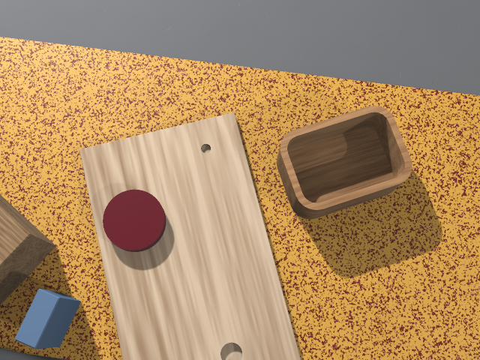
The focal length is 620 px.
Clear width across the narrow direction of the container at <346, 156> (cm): 5.4
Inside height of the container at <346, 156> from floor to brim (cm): 3.6
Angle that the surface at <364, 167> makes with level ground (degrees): 0
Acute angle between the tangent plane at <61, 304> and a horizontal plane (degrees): 89
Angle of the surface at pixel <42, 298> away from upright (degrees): 90
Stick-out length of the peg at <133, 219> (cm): 1.2
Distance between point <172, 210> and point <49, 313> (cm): 12.4
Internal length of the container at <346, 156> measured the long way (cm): 8.2
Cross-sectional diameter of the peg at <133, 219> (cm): 4.7
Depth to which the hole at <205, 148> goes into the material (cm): 0.4
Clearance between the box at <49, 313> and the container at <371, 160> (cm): 18.1
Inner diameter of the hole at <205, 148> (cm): 0.8
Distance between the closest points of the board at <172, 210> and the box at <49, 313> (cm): 2.3
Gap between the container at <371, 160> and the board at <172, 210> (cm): 2.3
